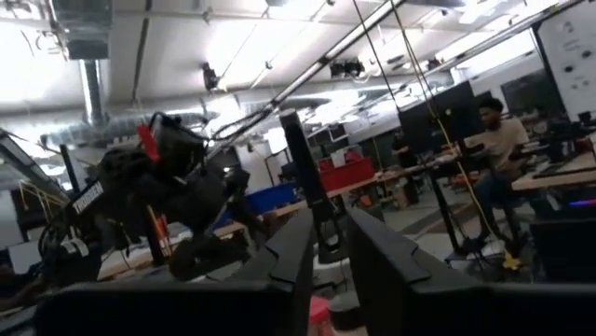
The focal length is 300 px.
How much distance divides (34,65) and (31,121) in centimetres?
91.1

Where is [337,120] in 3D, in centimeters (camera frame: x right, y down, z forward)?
(62.7, -82.9, 519.5)

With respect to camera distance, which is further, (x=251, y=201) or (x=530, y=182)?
(x=251, y=201)

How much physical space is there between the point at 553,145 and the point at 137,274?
260.2 centimetres

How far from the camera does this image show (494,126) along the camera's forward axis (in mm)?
2340

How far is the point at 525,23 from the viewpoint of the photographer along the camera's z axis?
4548mm

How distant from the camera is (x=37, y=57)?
270.3 cm

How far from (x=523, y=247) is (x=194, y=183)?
2.584 meters

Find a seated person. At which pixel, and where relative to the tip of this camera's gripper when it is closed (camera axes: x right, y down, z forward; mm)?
[499, 140], offset (1520, -242, 2211)

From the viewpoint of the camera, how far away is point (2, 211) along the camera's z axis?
13.331ft

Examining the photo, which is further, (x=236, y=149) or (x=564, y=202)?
(x=236, y=149)

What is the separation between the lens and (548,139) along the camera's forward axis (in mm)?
2068

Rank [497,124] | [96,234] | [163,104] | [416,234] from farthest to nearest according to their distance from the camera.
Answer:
[163,104], [416,234], [497,124], [96,234]

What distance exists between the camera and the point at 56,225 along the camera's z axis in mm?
556

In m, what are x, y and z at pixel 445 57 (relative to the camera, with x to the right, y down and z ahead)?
(2.501, -1.934, 5.213)

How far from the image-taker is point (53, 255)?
1.729 feet

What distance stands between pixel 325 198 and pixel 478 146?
1.308m

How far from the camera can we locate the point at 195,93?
14.526 feet
